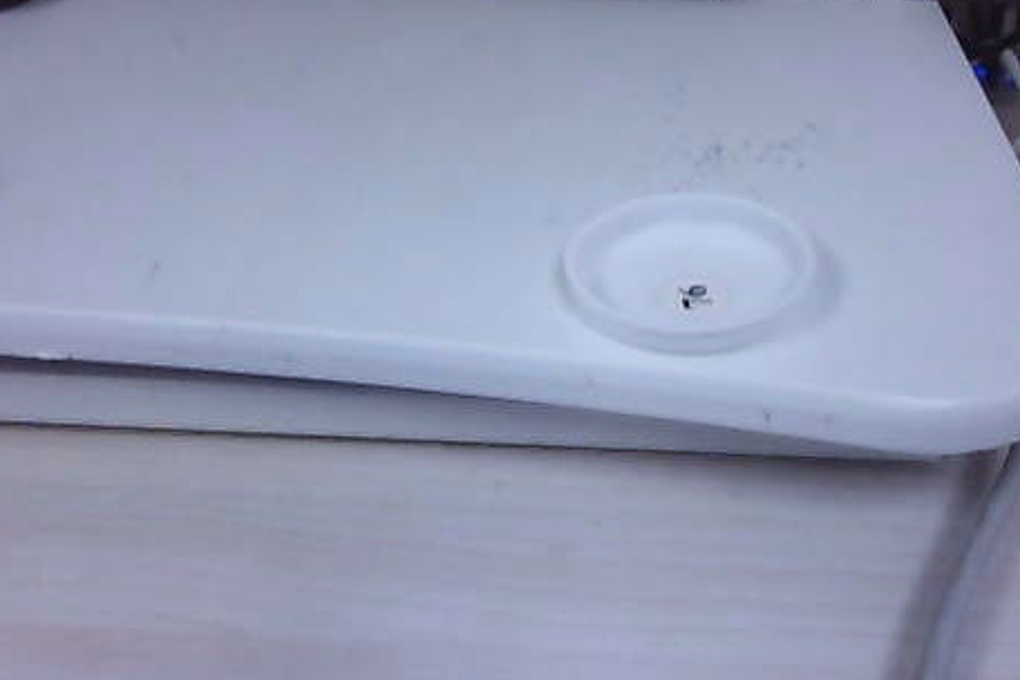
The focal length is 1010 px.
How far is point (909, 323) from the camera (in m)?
0.272
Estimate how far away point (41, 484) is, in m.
0.302
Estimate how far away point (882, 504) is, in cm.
29.7
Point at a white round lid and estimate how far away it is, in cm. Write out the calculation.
Pixel: (692, 271)
Endpoints: (562, 276), (817, 276)
Apparent size = 817 - 562 = 255 px
True size ≈ 6.9 cm
Depth = focal length * true size / apparent size = 1010 * 6.9 / 255 = 27.3 cm
